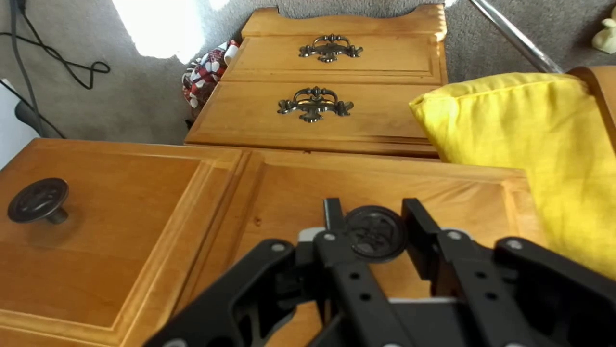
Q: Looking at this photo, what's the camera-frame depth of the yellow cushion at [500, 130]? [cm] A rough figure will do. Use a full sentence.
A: The distance between the lens and the yellow cushion at [500, 130] is 31 cm.
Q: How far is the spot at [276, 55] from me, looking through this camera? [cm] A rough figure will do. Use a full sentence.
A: Relative to the camera, the spot at [276, 55] sits at a depth of 61 cm.
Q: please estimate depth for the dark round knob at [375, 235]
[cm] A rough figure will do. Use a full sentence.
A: The estimated depth of the dark round knob at [375, 235] from the camera is 16 cm.
